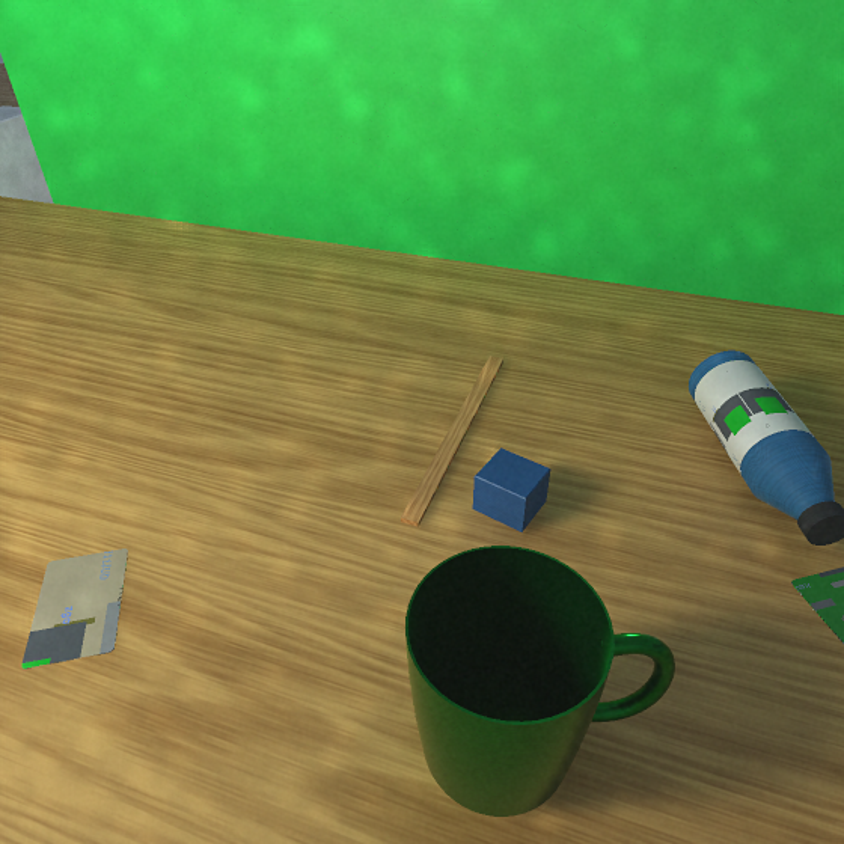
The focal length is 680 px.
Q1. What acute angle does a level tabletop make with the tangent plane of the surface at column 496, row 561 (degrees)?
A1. ~89°

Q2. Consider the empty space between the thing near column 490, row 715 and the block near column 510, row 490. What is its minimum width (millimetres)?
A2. ~110 mm

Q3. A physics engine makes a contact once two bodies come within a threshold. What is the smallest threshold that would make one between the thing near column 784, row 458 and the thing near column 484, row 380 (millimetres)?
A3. ~172 mm

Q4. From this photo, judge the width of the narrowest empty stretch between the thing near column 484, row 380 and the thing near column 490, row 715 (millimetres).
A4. ~123 mm

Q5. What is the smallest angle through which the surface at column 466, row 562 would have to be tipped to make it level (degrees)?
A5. ~89°

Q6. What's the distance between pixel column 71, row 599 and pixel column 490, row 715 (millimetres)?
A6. ~285 mm

